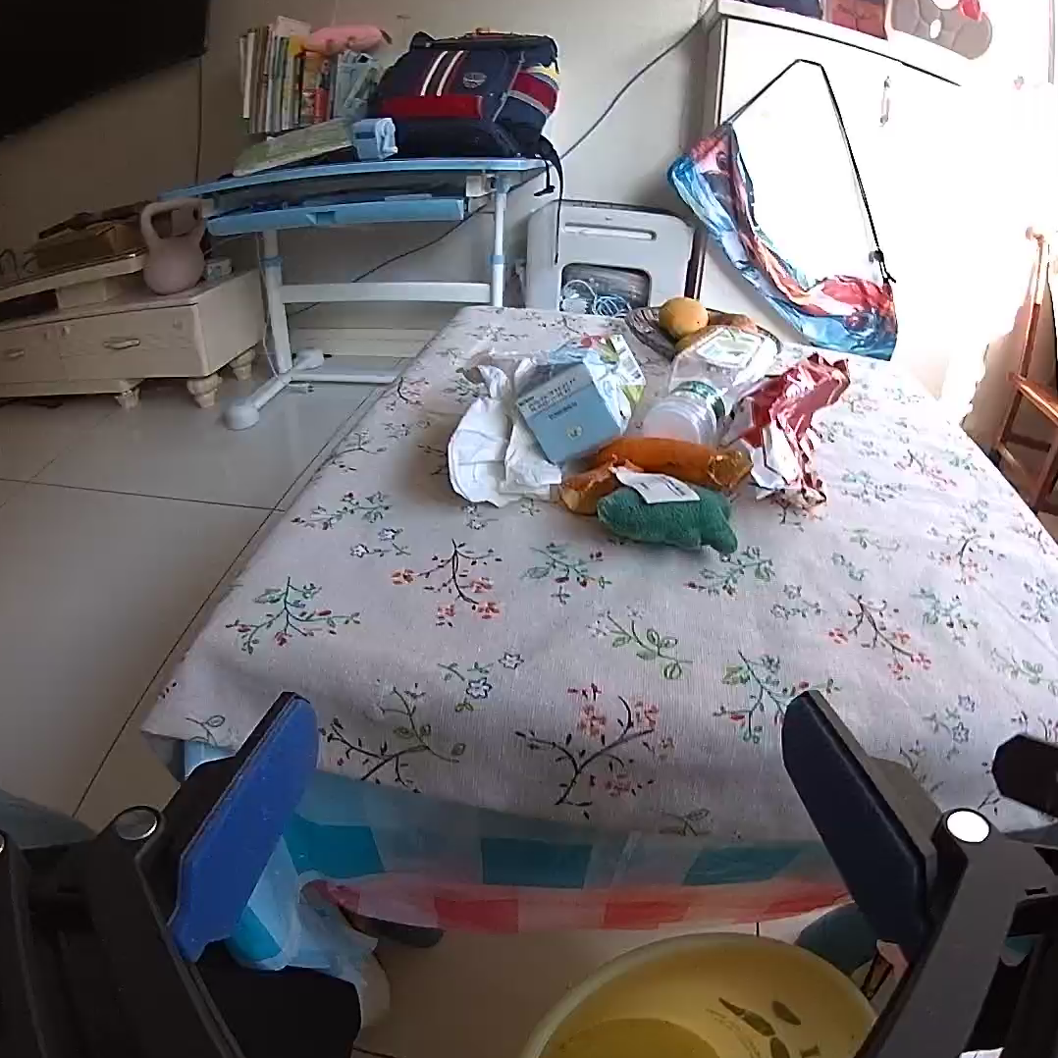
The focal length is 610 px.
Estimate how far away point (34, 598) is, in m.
0.79
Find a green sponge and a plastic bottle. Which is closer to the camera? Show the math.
Green sponge: pixel (688, 525), depth: about 28.4 cm
Plastic bottle: pixel (715, 370), depth: about 37.6 cm
Compare the depths: 28.4 < 37.6
Closer: green sponge
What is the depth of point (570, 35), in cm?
110.3
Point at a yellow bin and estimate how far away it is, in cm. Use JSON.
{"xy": [726, 1030], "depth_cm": 33.9}
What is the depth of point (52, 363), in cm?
129.0
